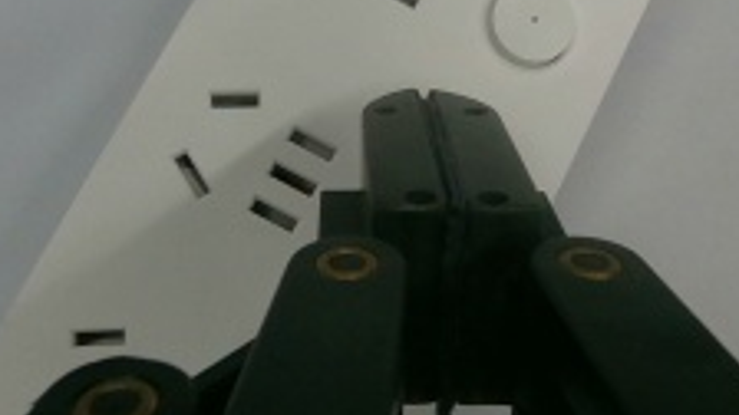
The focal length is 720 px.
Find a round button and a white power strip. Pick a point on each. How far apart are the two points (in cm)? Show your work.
Round button: pixel (532, 24), depth ≈ 12.1 cm
White power strip: pixel (400, 37), depth ≈ 12.0 cm
Difference in the image plane ≈ 2.2 cm
Depth difference = 12.1 − 12.0 = 0.1 cm
Straight-line distance = √(difference in the image plane² + depth difference²) = √(2.2² + 0.1²) = 2.2 cm
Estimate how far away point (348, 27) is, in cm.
11.9
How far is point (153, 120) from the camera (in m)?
0.12
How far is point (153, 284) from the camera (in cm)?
11.1
